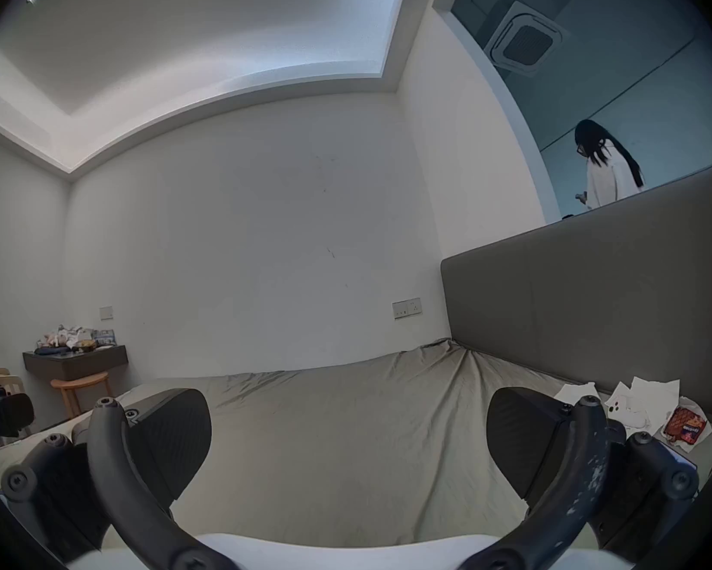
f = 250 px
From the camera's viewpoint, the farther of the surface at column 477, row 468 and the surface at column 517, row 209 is the surface at column 517, row 209.
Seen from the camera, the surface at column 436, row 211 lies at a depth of 1.433 meters.
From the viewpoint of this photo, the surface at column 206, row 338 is 1.301 meters away.
